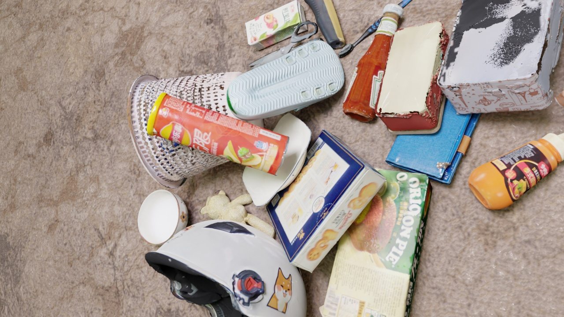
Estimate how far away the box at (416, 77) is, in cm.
63.1
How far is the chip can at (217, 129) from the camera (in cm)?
64.8
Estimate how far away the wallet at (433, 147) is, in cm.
63.8
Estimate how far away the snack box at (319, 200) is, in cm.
65.2
